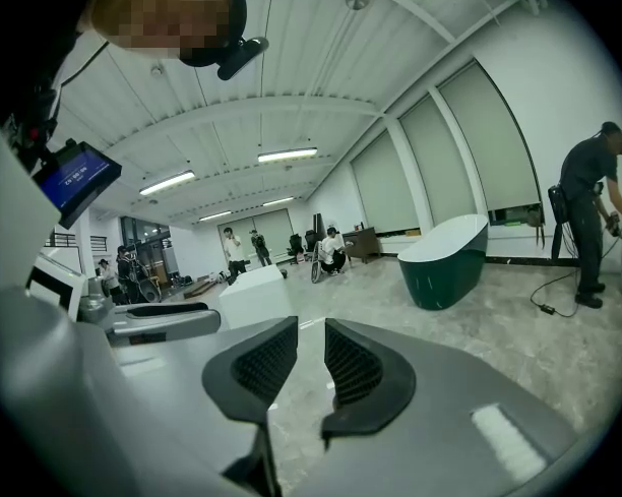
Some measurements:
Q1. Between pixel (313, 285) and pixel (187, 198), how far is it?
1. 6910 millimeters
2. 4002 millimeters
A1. 2.

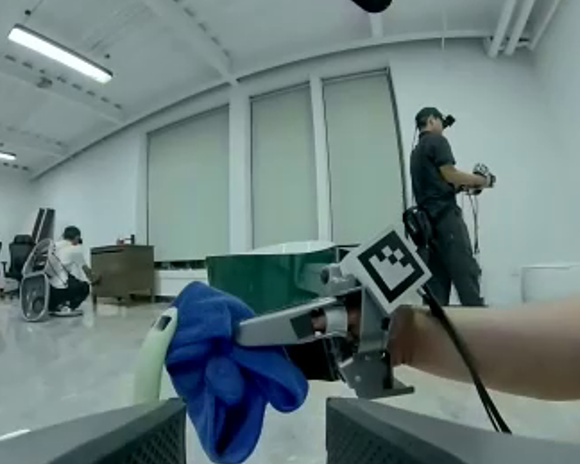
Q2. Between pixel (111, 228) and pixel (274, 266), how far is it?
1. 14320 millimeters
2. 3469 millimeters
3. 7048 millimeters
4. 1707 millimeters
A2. 2.

